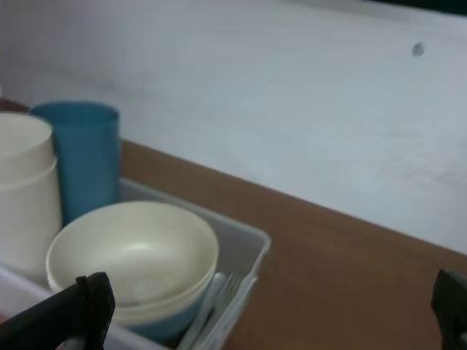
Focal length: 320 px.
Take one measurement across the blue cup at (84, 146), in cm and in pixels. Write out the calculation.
Physical size ≈ 13.5 cm
Endpoints: (71, 101), (102, 206)
Size in the image = sqrt((102 - 71)^2 + (206 - 101)^2) = 109 px
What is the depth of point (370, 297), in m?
0.459
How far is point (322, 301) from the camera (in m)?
0.435
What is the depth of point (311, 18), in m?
0.567
